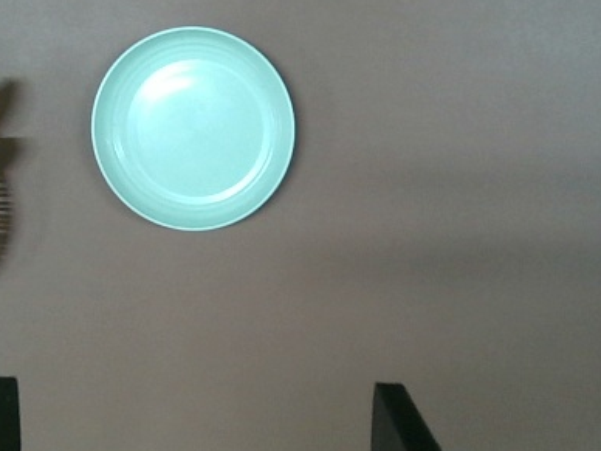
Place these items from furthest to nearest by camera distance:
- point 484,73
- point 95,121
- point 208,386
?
point 208,386, point 484,73, point 95,121

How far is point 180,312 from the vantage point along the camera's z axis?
637 mm

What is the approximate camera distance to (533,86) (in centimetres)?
61.5

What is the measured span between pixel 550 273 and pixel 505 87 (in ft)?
0.66

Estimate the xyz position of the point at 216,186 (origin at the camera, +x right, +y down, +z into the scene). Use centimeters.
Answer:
(-8.6, -3.9, 60.2)

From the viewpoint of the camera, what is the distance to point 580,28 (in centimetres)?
60.7

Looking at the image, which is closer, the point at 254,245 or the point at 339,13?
the point at 339,13

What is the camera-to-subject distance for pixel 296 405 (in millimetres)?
670

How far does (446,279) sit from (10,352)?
18.73 inches

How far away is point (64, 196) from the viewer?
60.0 cm

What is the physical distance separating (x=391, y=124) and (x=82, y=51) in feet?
1.04

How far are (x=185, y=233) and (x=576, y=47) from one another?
1.419 feet

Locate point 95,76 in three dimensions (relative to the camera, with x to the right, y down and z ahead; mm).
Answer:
(-205, -149, 576)

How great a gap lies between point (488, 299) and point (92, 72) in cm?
47.3

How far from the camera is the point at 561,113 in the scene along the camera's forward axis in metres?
0.62

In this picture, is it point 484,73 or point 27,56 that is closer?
point 27,56

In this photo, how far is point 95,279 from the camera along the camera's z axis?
2.040 ft

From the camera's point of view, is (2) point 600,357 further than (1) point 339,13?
Yes

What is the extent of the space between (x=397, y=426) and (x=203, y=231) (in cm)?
50.3

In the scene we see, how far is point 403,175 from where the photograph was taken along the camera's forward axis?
624 millimetres

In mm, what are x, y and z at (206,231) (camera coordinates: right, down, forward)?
(-98, 6, 619)

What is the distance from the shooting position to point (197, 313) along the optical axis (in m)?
0.64

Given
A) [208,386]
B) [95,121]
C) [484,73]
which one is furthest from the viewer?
[208,386]
